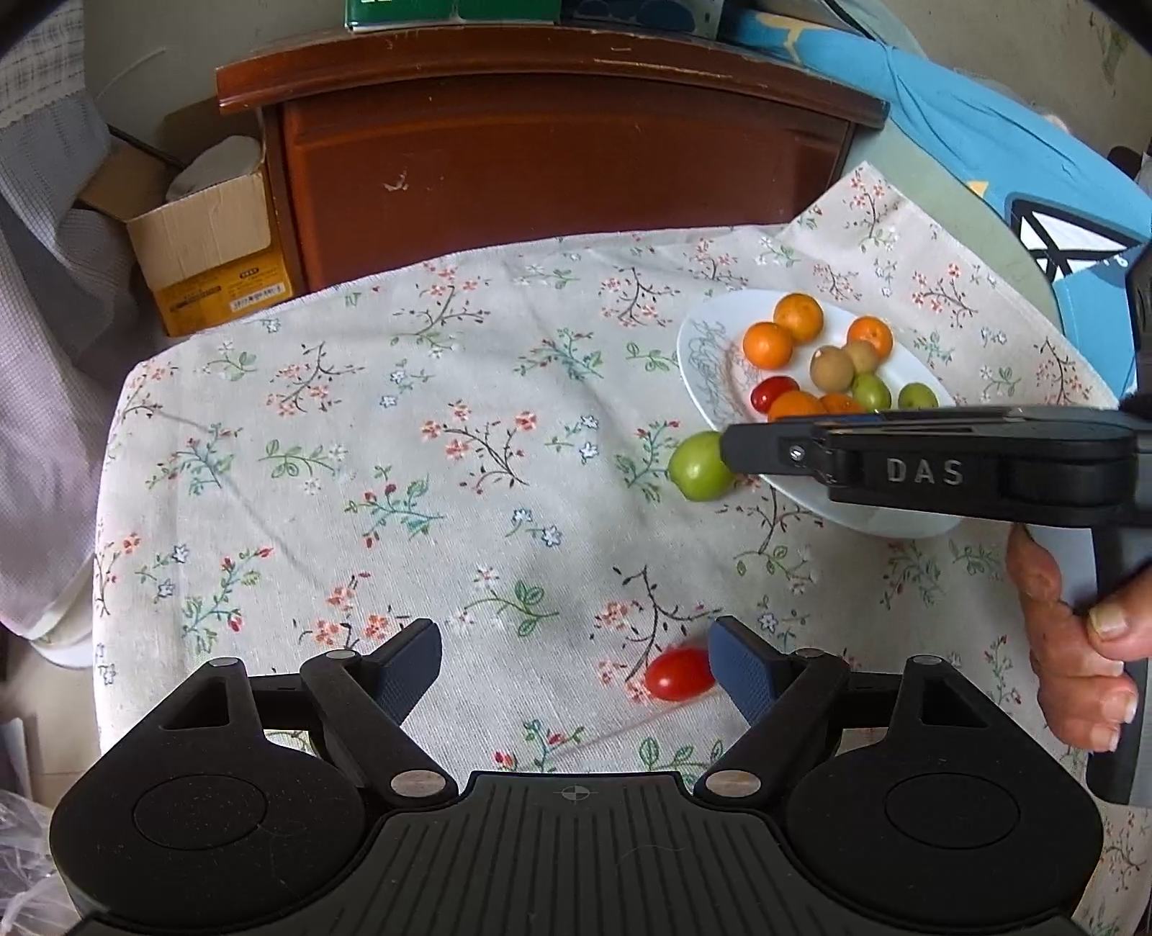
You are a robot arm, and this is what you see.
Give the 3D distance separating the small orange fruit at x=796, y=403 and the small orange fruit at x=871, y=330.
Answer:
0.126 metres
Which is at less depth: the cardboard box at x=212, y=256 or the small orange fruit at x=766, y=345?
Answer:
The small orange fruit
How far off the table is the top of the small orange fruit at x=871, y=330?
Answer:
0.030 metres
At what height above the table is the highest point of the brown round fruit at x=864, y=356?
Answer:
0.026 metres
